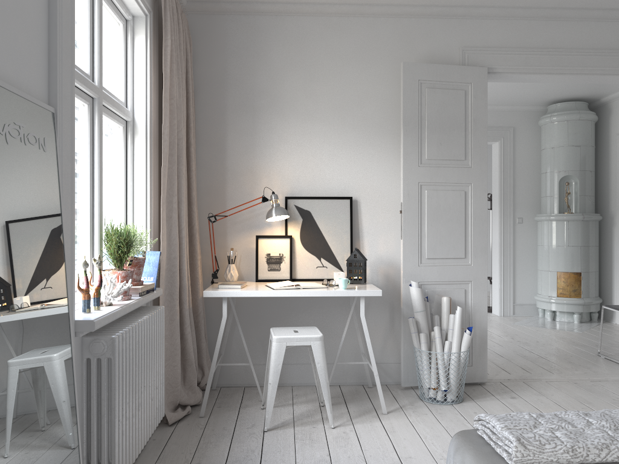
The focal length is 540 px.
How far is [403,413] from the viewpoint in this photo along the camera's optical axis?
3351 mm

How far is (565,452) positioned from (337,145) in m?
2.90

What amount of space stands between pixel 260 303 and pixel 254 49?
73.4 inches

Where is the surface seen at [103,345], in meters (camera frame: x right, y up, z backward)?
(-0.79, -0.44, -2.06)

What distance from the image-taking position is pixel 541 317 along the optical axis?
6.98 meters

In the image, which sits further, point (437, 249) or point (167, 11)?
point (437, 249)

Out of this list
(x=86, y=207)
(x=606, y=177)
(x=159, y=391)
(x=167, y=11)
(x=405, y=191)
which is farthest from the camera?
(x=606, y=177)

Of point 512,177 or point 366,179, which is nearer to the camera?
point 366,179

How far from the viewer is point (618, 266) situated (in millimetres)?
6502

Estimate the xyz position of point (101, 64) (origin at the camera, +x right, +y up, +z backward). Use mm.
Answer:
(-964, 768, -2482)

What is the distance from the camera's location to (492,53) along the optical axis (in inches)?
158

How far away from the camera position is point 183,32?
358 cm

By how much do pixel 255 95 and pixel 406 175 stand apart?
1251mm

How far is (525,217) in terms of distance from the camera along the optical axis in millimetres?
7124

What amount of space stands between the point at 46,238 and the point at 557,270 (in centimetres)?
632

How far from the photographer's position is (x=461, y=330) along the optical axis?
3.70 m

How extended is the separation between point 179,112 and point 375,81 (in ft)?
5.00

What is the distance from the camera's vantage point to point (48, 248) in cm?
165

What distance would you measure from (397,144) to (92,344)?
266 cm

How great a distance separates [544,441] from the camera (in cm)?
140

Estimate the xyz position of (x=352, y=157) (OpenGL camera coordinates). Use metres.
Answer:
(0.32, 0.53, -3.97)

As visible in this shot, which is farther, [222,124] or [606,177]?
[606,177]

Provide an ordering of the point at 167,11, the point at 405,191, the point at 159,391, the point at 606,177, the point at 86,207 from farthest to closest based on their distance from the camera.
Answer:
the point at 606,177, the point at 405,191, the point at 167,11, the point at 159,391, the point at 86,207
